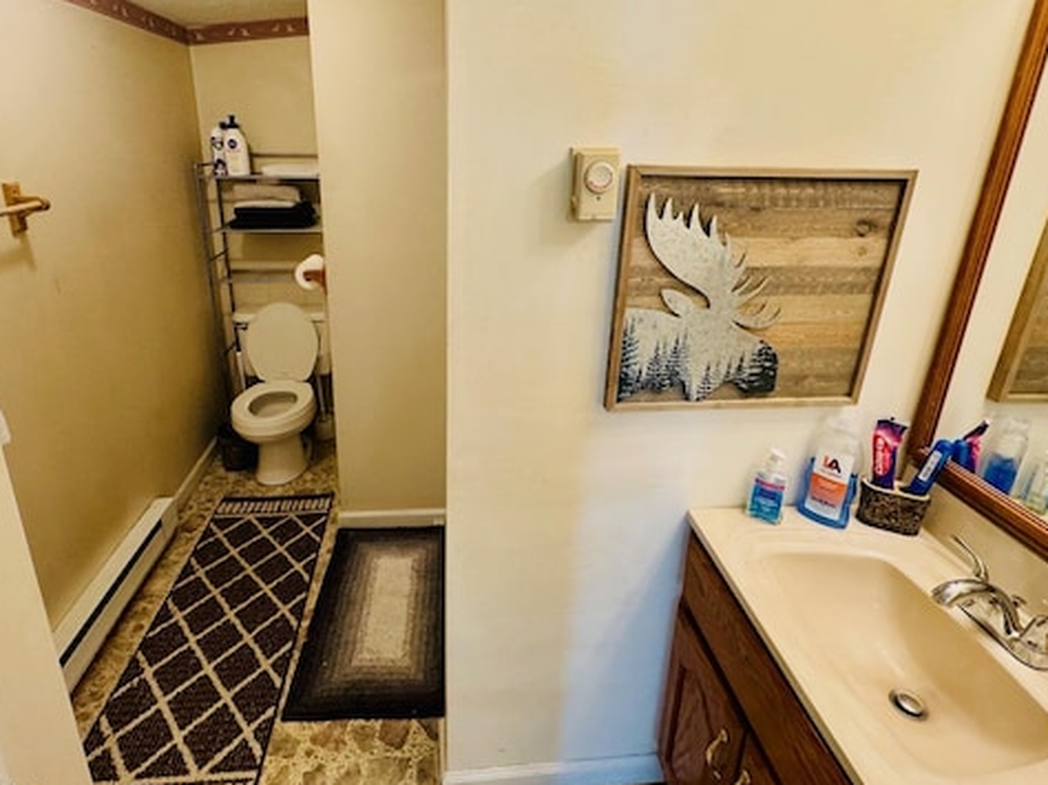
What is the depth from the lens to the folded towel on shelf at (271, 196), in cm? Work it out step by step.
Opposite edges: (230, 195), (302, 195)
True size across the line of sight ≈ 37.7 cm
Size in the image = 302 − 230 = 72 px
Focal length ≈ 540 px
Depth = focal length × true size ÷ size in the image = 540 × 37.7 ÷ 72 = 282.8 cm
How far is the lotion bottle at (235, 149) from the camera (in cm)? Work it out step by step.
Opposite edges: (232, 114), (238, 176)
True size across the line of sight ≈ 30.4 cm
Size in the image = √((238 − 232)² + (176 − 114)²) = 62 px
Depth = focal length × true size ÷ size in the image = 540 × 30.4 ÷ 62 = 264.8 cm
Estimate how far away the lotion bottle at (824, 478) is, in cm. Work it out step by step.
Opposite edges: (845, 415), (820, 524)
True size across the line of sight ≈ 23.6 cm
Size in the image = √((845 − 820)² + (524 − 415)²) = 112 px
Depth = focal length × true size ÷ size in the image = 540 × 23.6 ÷ 112 = 113.8 cm
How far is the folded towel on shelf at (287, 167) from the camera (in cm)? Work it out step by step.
Opposite edges: (257, 168), (317, 167)
True size across the line of sight ≈ 30.7 cm
Size in the image = √((317 − 257)² + (168 − 167)²) = 60 px
Depth = focal length × true size ÷ size in the image = 540 × 30.7 ÷ 60 = 276.3 cm
